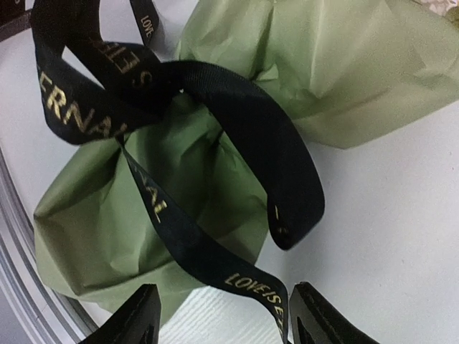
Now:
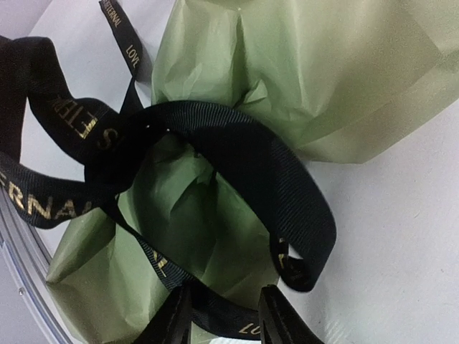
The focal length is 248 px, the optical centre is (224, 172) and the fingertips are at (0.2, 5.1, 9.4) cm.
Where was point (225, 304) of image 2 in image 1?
[218, 250]
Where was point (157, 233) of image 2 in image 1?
[161, 176]
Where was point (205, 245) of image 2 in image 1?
[201, 197]
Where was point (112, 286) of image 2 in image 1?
[100, 230]
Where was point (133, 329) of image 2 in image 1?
[118, 273]
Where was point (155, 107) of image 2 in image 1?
[185, 64]
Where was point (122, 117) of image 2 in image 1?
[159, 65]
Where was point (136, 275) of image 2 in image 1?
[131, 217]
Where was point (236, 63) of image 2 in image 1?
[260, 44]
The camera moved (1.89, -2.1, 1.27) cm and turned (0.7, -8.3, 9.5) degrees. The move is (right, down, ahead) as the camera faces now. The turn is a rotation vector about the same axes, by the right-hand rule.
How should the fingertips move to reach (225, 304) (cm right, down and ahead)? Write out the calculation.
Match in image 1: (218, 250)
Lens distortion: too large to triangulate
Estimated depth: about 9.4 cm
Right of the camera: about 0.0 cm
Down from the camera: about 5.5 cm
Offset = (right, down, depth) - fingertips = (0.0, 5.5, 9.4) - (0.2, 5.1, 9.4) = (-0.2, 0.4, 0.0) cm
If I closed now, would that point be between the fingertips? yes
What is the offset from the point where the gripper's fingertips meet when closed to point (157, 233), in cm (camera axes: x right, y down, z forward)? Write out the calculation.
Match in image 1: (161, 176)
Lens distortion: small
Corrected for the turn = (161, 176) rotated by (-0.7, 8.3, -9.5) degrees = (200, 186)
Parallax in y = 186 - 233 = -47 px
Pixels from centre = 186 - 172 = 14 px
Depth = (focal length * move down - pixels from centre * move ahead) / parallax = (248 * (-2.1) - 14 * 1.27) / (-47) = (-520.8 - 17.78) / (-47) = -538.58 / (-47) = 11.5 cm
Right of the camera: about -3.3 cm
Down from the camera: about 3.0 cm
Offset = (right, down, depth) - fingertips = (-3.3, 3.0, 11.5) - (0.2, 5.1, 9.4) = (-3.5, -2.1, 2.1) cm
If I closed now, would that point be between the fingertips? no
